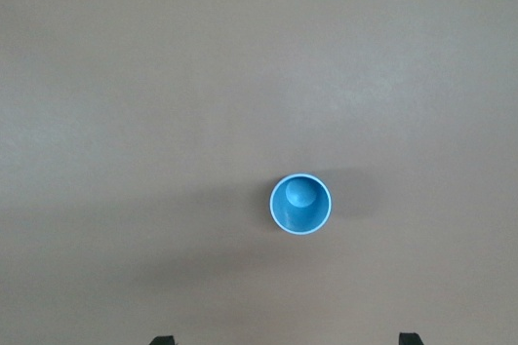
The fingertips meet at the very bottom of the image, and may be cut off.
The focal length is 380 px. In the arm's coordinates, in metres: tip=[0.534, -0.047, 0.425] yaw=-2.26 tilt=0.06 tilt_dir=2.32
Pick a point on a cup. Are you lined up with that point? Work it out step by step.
Cup: pixel (300, 204)
Spot straight below the gripper: (304, 195)
Error right in the picture ~ -0.006 m
Error up in the picture ~ -0.013 m
Picture right, in the arm's axes = (cos(yaw), sin(yaw)) = (cos(-2.26), sin(-2.26)) = (-0.636, -0.772)
Picture up, in the arm's axes = (-sin(yaw), cos(yaw)) = (0.772, -0.636)
Move = error right * picture right + error up * picture up = -0.006 * (-0.636, -0.772) + (-0.013) * (0.772, -0.636) = (-0.006, 0.013) m
New position = tip + move = (0.534, -0.047) + (-0.006, 0.013) = (0.528, -0.034) m
Distance to move = sqrt((-0.006)**2 + 0.013**2) = 0.014 m
Lined up (within 0.02 m)? 0.014 < 0.02, so yes
